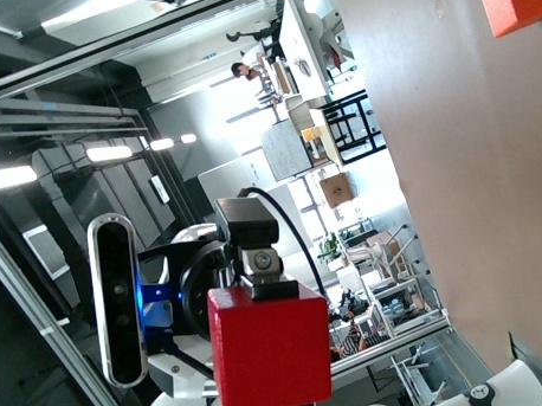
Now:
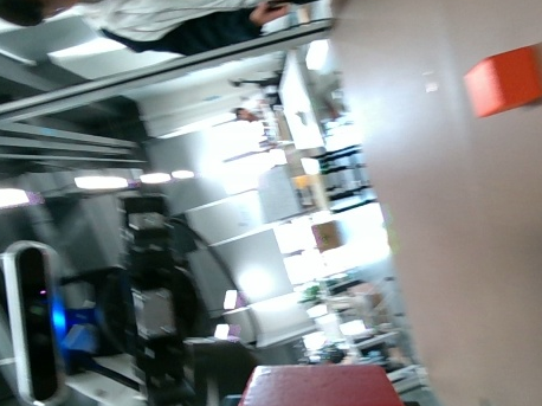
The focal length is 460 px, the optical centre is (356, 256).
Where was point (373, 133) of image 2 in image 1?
[381, 72]
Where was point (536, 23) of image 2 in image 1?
out of view
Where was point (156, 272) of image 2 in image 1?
moved
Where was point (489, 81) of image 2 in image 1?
out of view
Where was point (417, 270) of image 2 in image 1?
[434, 211]
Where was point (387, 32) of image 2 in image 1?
out of view
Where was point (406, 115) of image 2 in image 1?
[414, 48]
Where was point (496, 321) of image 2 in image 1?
[519, 254]
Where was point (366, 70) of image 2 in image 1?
[368, 5]
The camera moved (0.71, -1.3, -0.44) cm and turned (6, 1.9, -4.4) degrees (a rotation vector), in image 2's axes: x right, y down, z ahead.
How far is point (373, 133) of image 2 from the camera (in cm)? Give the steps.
Match in image 1: (381, 72)
Lens distortion: small
Without the rotation = (381, 72) rotated by (-6, -1.9, 4.4) degrees = (377, 128)
Parallax in y = 128 - 133 = -5 px, too small to triangulate
Estimated depth ≈ 118.0 cm
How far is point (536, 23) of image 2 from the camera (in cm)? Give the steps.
Match in image 1: out of view, so can't triangulate
Estimated depth ≈ 42.6 cm
